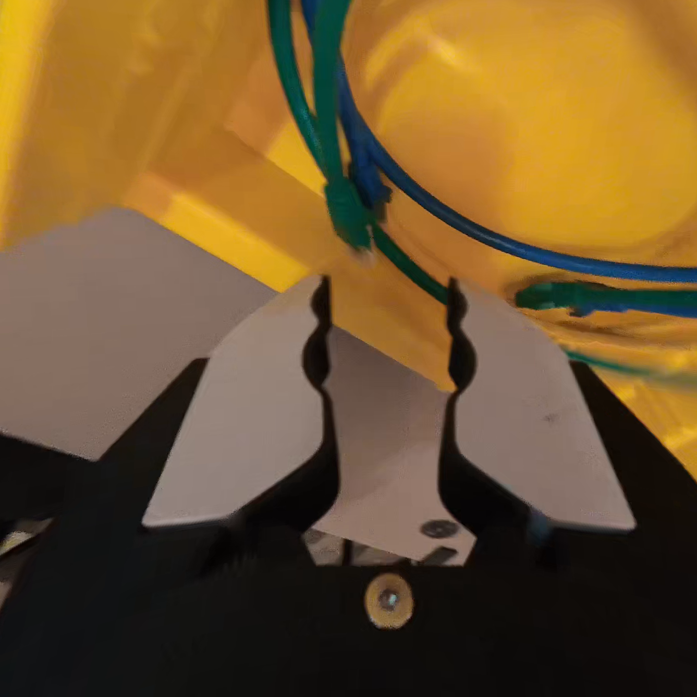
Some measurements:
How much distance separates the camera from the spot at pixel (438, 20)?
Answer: 5 in
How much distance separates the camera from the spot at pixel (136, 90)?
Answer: 4 in
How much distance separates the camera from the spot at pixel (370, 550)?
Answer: 60 in
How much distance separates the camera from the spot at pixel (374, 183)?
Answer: 5 in
